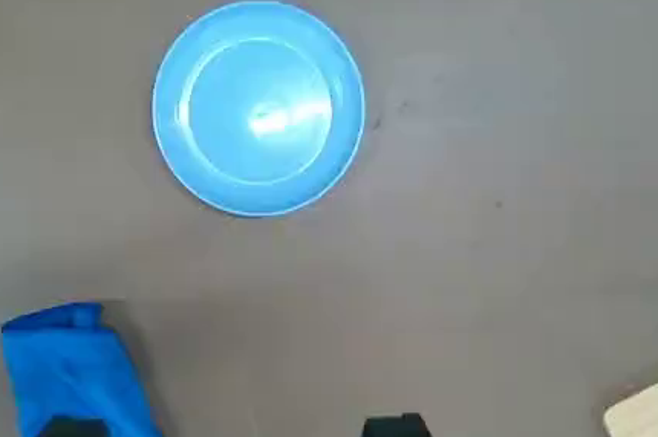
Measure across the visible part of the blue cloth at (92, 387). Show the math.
True size ≈ 12.4 cm
Edge pixels: (15, 404), (142, 376)
Size in pixels = sqrt((142 - 15)^2 + (404 - 376)^2) = 130 px
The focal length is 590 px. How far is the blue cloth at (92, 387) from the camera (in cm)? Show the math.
Depth = focal length * true size / size in pixels = 590 * 12.4 / 130 = 56.3 cm
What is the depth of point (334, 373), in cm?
60.6
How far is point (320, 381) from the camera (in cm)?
60.7
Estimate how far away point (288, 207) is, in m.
0.57
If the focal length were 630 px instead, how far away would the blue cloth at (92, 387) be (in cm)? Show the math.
Depth = focal length * true size / size in pixels = 630 * 12.4 / 130 = 60.1 cm
